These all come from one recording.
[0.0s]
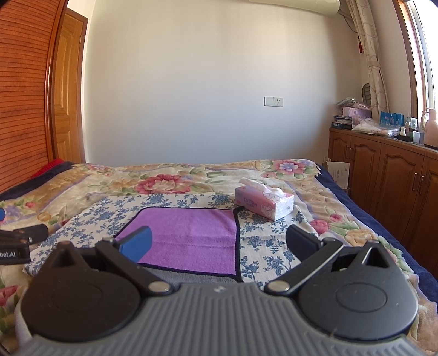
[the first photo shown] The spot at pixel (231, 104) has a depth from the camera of 5.8 ft.
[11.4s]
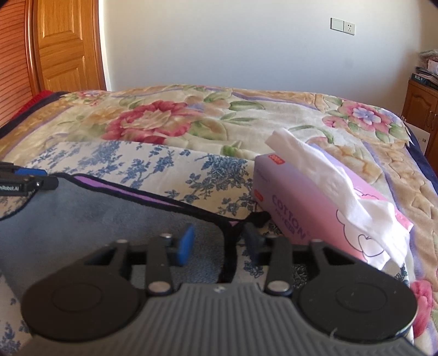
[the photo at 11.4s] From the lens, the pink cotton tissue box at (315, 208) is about 0.5 ft away.
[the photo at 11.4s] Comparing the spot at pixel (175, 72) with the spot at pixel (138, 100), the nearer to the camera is the spot at pixel (138, 100).
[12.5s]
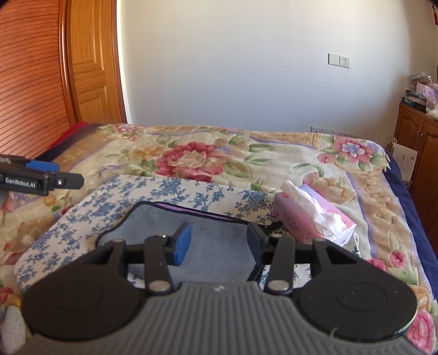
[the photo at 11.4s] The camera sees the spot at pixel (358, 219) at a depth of 0.4 ft.
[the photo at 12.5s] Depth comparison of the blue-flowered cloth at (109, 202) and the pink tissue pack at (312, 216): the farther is the blue-flowered cloth.
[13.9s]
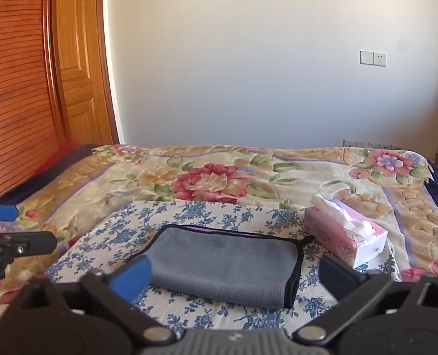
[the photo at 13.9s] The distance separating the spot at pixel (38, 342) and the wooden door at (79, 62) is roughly 6.9 ft.
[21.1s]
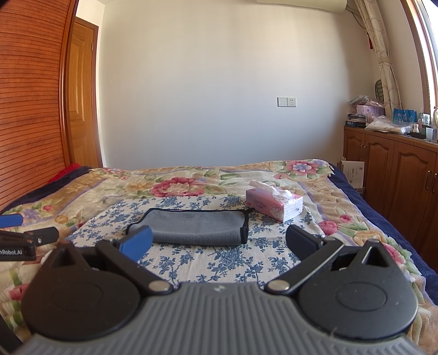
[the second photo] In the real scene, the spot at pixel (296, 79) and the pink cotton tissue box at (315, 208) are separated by 4.5 ft, point to point.
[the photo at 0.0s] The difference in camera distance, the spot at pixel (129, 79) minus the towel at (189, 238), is 4.1 ft.
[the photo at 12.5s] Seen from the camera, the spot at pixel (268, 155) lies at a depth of 2.4 ft.
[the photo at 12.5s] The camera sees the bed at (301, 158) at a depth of 2.2 ft.
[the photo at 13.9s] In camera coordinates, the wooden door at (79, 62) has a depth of 5.4 ft.
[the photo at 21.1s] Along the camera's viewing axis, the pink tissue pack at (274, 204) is 1.8 ft out.
